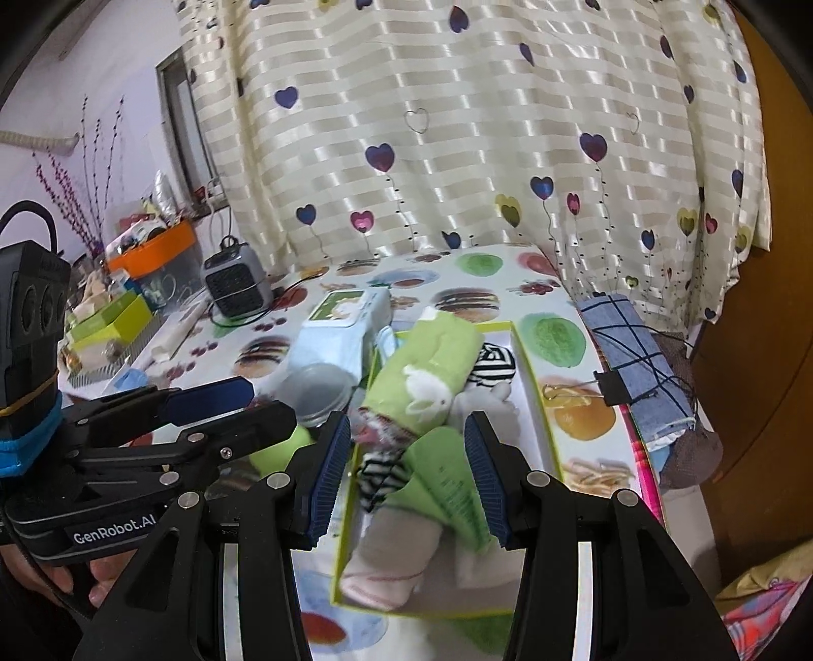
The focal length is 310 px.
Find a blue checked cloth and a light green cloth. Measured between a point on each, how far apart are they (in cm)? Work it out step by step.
Blue checked cloth: at (661, 416), depth ≈ 39.5 cm
Light green cloth: at (416, 386), depth ≈ 21.5 cm
Difference across the image ≈ 45.0 cm
Depth difference = 39.5 - 21.5 = 18.0 cm
Total distance = sqrt(difference across the image^2 + depth difference^2) = sqrt(45.0^2 + 18.0^2) = 48.5 cm
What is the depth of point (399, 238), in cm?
66.2
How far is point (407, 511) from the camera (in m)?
0.17
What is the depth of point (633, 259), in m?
0.57
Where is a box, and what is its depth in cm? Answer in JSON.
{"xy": [436, 597], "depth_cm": 15.1}
